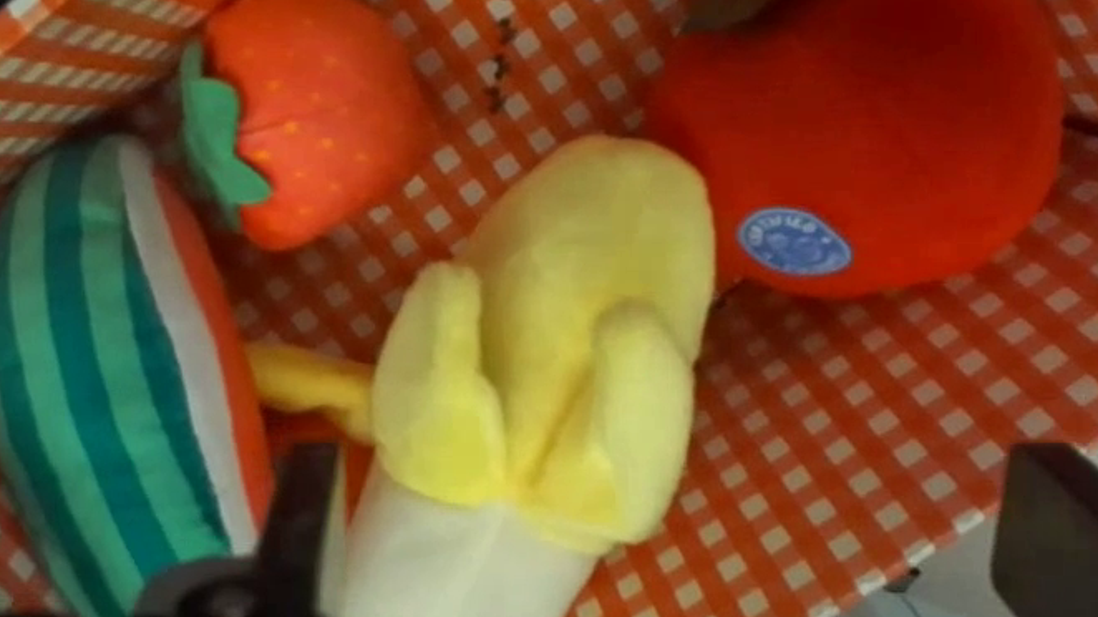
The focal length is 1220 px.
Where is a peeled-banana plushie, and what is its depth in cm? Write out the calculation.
Position in the image: (526, 420)
Opposite edges: (429, 265), (616, 543)
Span in pixels = sqrt((616 - 429)**2 + (543 - 265)**2) = 335 px
Real span ~ 6.3 cm
Depth = focal length * real span / span in pixels = 1220 * 6.3 / 335 = 22.9 cm
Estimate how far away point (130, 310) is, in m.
0.24
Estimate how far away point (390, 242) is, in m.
0.30
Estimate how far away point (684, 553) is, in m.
0.26
